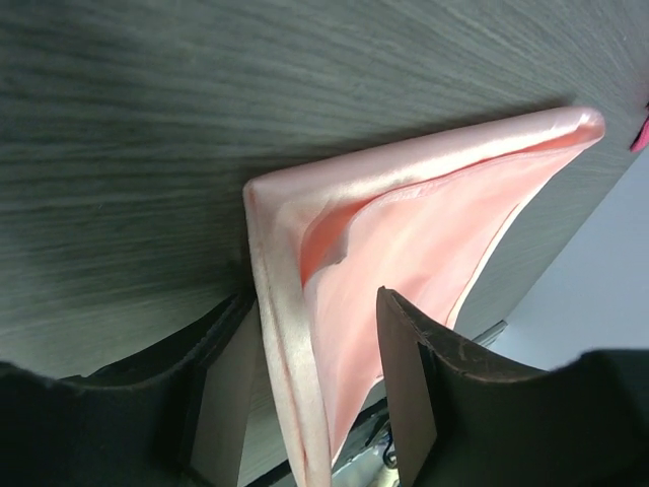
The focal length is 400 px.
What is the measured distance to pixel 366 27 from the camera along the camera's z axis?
0.362 feet

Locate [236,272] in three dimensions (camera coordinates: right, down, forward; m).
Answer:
(-0.031, 0.009, 0.139)

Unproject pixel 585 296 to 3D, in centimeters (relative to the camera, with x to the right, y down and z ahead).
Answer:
(44.0, 8.6, 66.6)

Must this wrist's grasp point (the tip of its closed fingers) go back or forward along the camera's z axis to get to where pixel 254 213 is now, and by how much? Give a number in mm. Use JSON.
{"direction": "back", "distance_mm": 31}

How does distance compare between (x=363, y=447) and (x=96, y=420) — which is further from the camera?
(x=363, y=447)

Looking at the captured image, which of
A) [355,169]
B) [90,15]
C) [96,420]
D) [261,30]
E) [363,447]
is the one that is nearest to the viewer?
[96,420]

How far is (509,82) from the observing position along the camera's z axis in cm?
18.3

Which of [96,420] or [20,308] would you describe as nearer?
[96,420]

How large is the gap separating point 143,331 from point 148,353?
0.047 meters

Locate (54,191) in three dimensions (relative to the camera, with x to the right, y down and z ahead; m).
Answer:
(-0.057, -0.012, 0.083)

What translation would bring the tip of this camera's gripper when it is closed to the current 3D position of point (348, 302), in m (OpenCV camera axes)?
(0.015, 0.010, 0.048)

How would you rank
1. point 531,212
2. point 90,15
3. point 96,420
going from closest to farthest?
1. point 96,420
2. point 90,15
3. point 531,212

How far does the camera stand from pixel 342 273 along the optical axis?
174 millimetres

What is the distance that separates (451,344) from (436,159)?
0.094 meters

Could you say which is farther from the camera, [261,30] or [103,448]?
[261,30]

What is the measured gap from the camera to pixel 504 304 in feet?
1.983

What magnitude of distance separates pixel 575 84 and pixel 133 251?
0.860ft

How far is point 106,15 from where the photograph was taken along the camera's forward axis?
7.1 centimetres

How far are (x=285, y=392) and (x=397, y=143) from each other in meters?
0.108

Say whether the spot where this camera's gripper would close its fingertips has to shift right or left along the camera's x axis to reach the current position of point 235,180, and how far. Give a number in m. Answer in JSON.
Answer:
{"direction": "left", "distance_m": 0.022}

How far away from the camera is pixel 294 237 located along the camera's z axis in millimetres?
131

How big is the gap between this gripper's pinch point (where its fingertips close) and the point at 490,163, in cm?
11.4

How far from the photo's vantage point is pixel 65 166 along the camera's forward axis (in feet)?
0.268

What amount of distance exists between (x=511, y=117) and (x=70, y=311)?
213mm

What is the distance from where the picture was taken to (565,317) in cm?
69.5

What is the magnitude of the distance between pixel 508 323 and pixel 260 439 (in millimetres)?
653

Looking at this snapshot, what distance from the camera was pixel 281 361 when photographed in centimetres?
15.1
